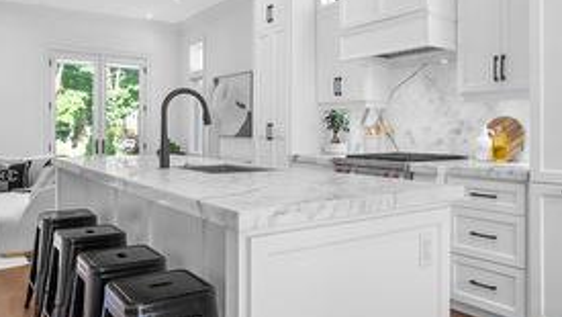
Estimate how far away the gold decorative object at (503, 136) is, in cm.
343.6
